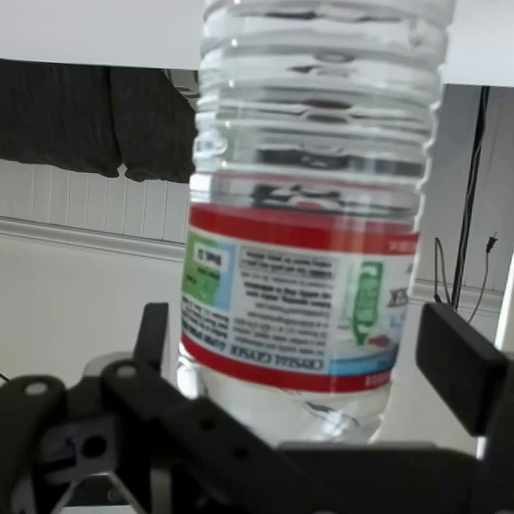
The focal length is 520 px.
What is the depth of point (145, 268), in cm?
198.9
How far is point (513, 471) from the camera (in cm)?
7.7
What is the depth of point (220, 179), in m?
0.138
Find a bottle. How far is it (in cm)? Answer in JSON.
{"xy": [323, 84], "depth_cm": 12.6}
